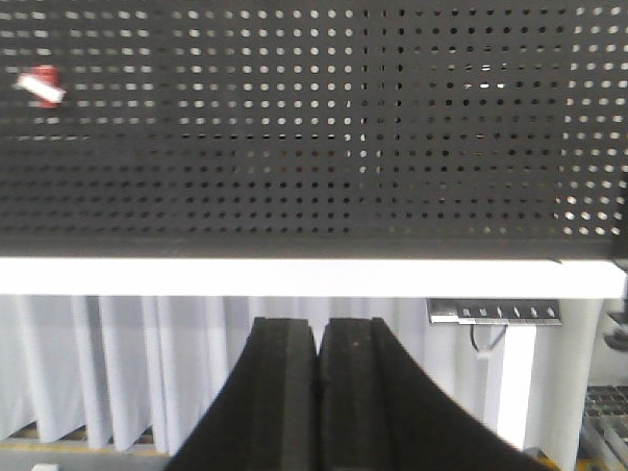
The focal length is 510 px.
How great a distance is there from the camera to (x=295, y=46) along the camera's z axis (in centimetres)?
47.5

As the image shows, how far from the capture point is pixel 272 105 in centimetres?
49.3

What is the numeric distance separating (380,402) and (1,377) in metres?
1.67

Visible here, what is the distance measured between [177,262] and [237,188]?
0.340 feet

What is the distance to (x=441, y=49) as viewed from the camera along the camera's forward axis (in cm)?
47.1

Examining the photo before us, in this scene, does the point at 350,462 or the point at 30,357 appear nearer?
the point at 350,462

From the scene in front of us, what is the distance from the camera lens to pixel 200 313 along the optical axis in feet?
4.41

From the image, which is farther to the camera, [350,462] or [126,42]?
[126,42]

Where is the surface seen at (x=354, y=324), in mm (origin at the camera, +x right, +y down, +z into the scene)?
(9, 19, 111)

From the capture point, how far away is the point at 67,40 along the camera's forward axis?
0.48m

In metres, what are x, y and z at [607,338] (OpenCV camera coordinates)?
(0.309, 0.108, 0.549)

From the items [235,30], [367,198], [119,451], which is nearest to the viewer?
[235,30]

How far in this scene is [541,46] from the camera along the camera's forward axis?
0.47 meters

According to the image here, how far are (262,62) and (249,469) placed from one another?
0.46 m

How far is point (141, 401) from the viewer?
1.44m

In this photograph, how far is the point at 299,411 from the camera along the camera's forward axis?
82mm

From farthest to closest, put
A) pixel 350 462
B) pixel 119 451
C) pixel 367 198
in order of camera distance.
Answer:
pixel 119 451, pixel 367 198, pixel 350 462

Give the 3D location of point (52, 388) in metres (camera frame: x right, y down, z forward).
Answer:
(-0.717, 0.419, 1.452)

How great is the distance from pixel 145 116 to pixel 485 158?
1.095 feet

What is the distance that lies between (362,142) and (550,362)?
107.3cm

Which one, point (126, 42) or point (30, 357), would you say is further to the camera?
point (30, 357)

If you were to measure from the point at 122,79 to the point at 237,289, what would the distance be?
23.2 centimetres

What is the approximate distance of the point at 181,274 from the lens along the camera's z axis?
536 mm
